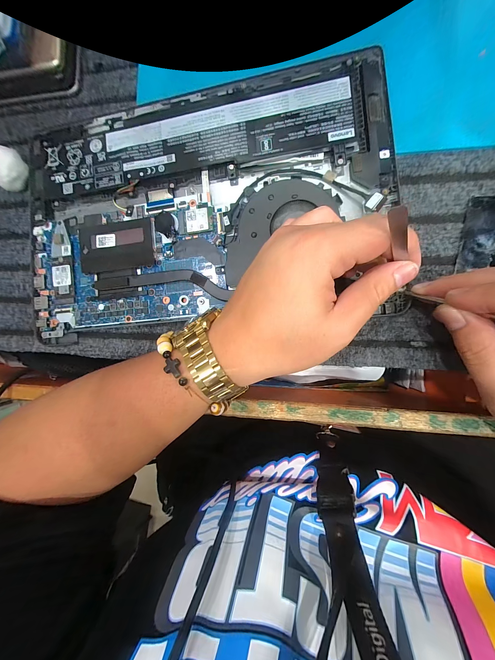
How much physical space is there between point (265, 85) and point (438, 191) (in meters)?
0.181

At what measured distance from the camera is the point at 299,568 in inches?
6.91

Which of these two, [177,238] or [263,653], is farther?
[177,238]

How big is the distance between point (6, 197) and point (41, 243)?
0.078 meters

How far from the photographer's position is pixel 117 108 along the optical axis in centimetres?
24.4

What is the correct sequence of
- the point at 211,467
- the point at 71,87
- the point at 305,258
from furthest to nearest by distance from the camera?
1. the point at 211,467
2. the point at 71,87
3. the point at 305,258

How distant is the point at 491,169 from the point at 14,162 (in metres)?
0.445

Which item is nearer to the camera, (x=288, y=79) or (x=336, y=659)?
(x=336, y=659)

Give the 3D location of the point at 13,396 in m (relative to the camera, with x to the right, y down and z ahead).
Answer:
(-0.261, 0.074, 0.262)

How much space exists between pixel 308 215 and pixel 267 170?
0.275 feet

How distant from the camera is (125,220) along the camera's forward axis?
23.2 centimetres

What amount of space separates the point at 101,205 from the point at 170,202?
0.249ft

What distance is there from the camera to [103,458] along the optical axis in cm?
16.5

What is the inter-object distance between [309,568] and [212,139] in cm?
36.8

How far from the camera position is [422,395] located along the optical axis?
10.56 inches

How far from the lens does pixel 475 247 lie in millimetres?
192

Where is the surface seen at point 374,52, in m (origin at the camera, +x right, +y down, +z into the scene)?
(0.109, -0.239, 0.201)

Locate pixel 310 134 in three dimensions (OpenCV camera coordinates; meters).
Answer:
(0.055, -0.170, 0.203)

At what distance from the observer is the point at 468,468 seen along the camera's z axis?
0.315m

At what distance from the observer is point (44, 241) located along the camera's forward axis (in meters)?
0.244

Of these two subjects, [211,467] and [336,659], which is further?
[211,467]

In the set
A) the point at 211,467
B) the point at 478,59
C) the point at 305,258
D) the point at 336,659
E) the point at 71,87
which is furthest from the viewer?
the point at 211,467

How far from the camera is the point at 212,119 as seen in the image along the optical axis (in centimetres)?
21.6
